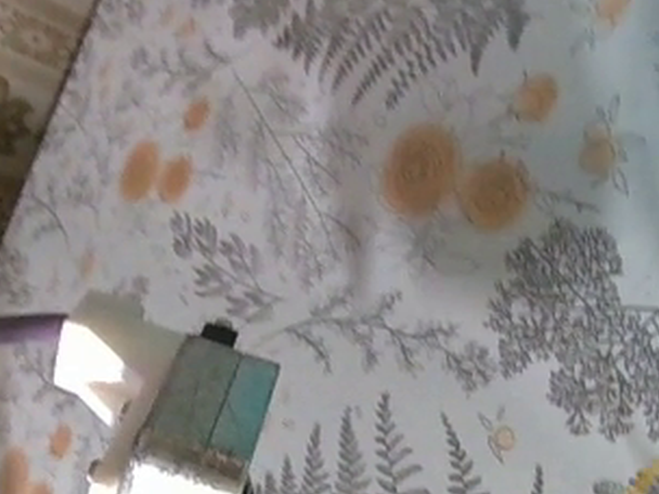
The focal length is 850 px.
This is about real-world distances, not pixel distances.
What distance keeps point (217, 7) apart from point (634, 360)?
0.330 meters

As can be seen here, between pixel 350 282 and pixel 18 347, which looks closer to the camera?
pixel 350 282

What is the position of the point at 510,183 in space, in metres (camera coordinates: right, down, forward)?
(0.068, -0.024, 0.317)

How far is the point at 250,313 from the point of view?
40.2 centimetres

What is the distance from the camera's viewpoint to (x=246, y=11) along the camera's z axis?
471 mm

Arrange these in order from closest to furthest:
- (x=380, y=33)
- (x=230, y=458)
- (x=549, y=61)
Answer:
1. (x=230, y=458)
2. (x=549, y=61)
3. (x=380, y=33)

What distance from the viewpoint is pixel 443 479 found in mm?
303

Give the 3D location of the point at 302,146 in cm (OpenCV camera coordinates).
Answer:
(-1.3, -4.8, 40.6)

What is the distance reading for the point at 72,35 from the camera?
26.76 inches

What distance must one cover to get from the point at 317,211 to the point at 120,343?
0.683 ft

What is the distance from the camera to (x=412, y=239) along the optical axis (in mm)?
344

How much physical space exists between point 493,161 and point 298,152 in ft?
0.375

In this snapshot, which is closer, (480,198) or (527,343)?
(527,343)

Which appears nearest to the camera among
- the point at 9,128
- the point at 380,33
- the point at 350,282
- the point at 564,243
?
the point at 564,243

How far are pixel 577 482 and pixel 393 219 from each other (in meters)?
0.131

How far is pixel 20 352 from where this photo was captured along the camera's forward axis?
1.801ft

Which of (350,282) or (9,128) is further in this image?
(9,128)

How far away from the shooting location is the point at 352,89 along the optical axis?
1.286 feet

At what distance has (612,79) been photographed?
0.298 meters

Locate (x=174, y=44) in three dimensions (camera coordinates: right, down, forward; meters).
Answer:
(-0.095, -0.125, 0.518)

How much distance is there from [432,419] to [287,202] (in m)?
0.136

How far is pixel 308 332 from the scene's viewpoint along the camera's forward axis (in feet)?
1.217

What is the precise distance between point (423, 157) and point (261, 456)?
14.7 cm
